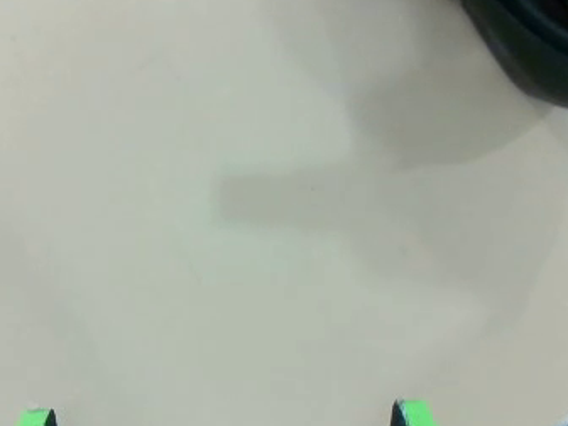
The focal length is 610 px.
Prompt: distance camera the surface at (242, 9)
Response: Approx. 0.313 meters.

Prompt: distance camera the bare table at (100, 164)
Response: Approx. 0.329 meters.

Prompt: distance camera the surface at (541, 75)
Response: Approx. 0.257 meters.

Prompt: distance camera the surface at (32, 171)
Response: Approx. 0.331 meters.

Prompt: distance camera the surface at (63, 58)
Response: Approx. 0.319 meters.

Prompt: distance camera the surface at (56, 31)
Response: Approx. 0.316 meters.

